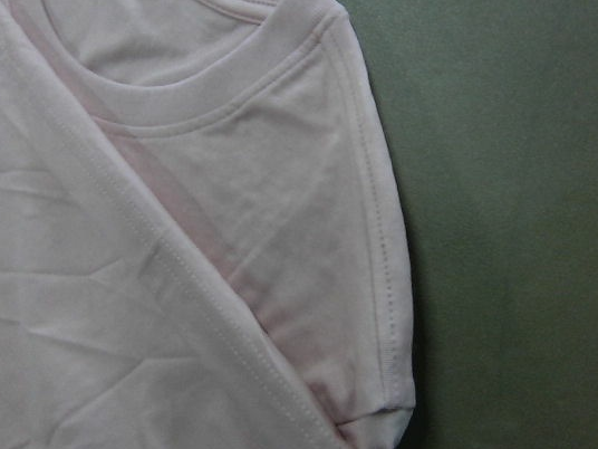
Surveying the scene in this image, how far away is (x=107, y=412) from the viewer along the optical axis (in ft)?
0.66

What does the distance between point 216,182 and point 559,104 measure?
121 mm

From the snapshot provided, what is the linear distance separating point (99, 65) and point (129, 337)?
11.3 centimetres

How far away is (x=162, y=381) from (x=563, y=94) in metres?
0.17

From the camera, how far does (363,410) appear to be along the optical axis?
0.17 metres

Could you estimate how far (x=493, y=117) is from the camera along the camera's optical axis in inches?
6.51

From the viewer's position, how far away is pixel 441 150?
0.557 feet

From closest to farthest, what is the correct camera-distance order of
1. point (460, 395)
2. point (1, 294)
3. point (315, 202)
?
point (460, 395), point (315, 202), point (1, 294)

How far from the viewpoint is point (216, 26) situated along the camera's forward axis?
0.20m

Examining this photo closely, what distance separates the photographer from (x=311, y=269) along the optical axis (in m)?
0.18

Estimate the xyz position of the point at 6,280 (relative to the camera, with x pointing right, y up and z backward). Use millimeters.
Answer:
(-124, -24, -224)

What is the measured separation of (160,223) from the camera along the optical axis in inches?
7.90

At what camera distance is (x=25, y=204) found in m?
0.23

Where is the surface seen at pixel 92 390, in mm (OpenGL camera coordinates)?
(-80, -64, -203)

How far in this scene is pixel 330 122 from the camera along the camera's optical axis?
18.3 cm

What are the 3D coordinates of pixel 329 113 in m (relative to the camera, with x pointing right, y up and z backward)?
(0.011, 0.040, -0.184)

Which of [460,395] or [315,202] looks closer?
[460,395]

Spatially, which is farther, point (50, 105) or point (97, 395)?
point (50, 105)

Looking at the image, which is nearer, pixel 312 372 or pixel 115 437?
pixel 312 372

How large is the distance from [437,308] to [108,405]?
0.13 metres

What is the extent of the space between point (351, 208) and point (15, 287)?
148 mm

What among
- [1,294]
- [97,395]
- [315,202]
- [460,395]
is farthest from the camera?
[1,294]

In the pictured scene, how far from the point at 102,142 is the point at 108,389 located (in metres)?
0.10
